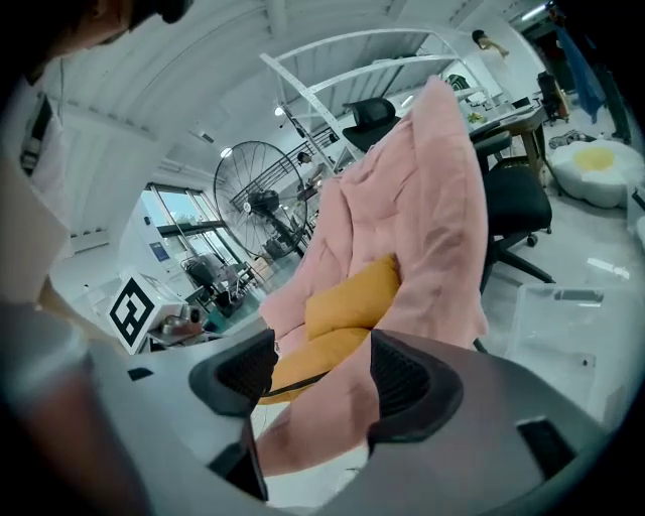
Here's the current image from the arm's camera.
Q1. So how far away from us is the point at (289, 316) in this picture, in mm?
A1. 570 mm.

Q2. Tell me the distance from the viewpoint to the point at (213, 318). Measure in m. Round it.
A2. 2.42 m.

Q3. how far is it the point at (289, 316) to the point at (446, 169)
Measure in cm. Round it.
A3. 62 cm.

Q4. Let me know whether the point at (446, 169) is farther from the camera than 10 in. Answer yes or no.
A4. No.

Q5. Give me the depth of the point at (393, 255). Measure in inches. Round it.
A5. 16 in.

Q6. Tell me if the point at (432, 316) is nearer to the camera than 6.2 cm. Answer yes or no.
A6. No.

